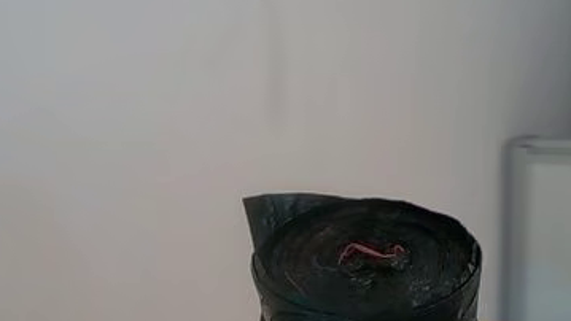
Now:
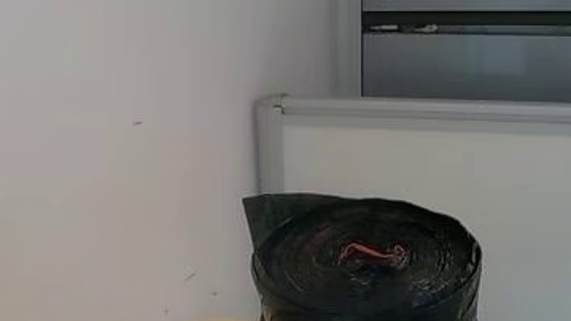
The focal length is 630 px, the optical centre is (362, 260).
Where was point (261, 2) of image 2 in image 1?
[518, 57]
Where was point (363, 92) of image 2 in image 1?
out of view
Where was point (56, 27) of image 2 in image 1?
[372, 95]
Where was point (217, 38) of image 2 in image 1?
[481, 92]
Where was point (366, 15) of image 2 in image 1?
out of view
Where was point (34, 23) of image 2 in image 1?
[359, 93]
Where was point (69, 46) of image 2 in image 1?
[379, 108]
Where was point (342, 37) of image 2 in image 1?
out of view
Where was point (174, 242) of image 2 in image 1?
hidden
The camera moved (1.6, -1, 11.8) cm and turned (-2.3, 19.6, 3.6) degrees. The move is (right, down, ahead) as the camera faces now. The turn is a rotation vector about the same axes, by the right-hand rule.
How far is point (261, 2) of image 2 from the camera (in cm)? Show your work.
Match in image 1: (518, 57)
Lens distortion: small
Corrected for the turn = (518, 57) rotated by (2.3, -19.6, -3.6) degrees = (286, 31)
Parallax in y = 31 - 2 = 29 px
Pixels from centre = 31 - 260 = -229 px
Depth = (focal length · move down - pixels from centre · move ahead) / parallax = (630 · (-1) - (-229) · 11.8) / 29 = (-630 - (-2702.2)) / 29 = 2072.2 / 29 = 71.5 cm
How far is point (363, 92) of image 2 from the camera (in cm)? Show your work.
Match in image 1: out of view, so can't triangulate
Depth ≈ 95.4 cm
